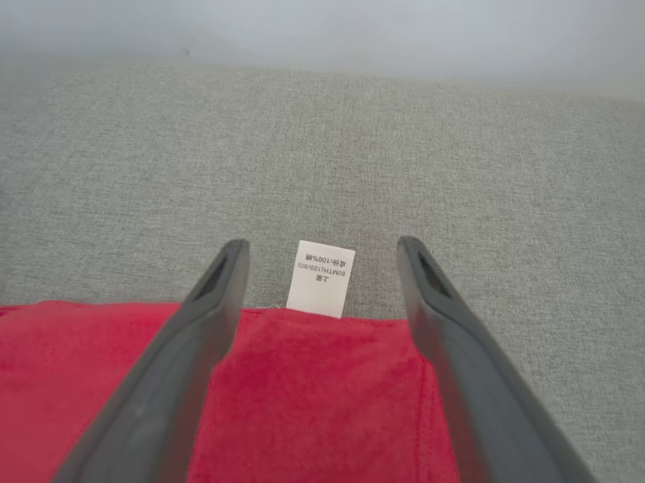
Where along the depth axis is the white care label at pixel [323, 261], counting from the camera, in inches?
Around 6.5 in
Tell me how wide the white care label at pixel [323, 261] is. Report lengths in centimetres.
Around 2.5 cm
